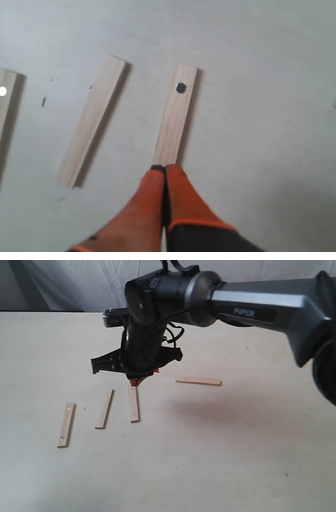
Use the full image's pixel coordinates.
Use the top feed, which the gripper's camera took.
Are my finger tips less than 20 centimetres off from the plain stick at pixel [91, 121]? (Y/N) Y
